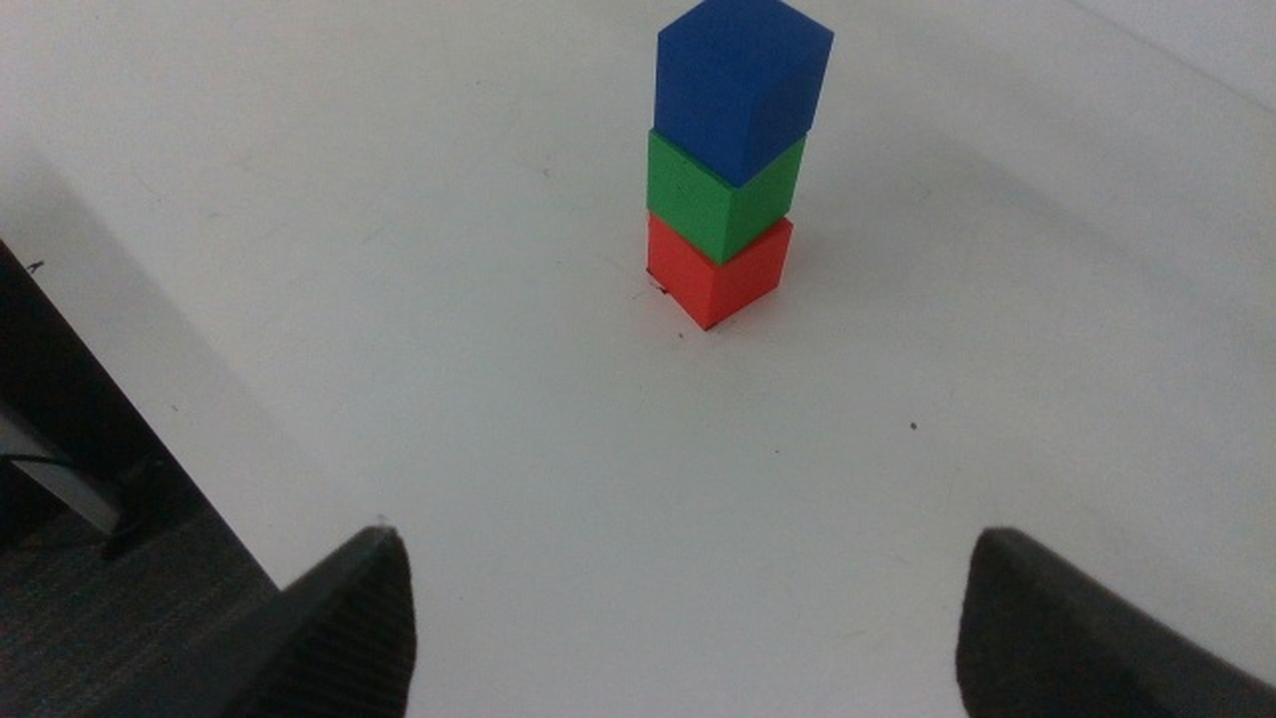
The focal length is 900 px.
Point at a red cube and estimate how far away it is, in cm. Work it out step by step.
Position in the image: (720, 270)
Edge pixels: (648, 269), (780, 275)
Apparent size = √((780 − 648)² + (275 − 269)²) = 132 px
Real size ≈ 6.8 cm
Depth = focal length × real size ÷ apparent size = 900 × 6.8 ÷ 132 = 46.4 cm
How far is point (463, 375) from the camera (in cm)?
44.5
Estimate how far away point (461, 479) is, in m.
0.418
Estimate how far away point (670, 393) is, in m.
0.443
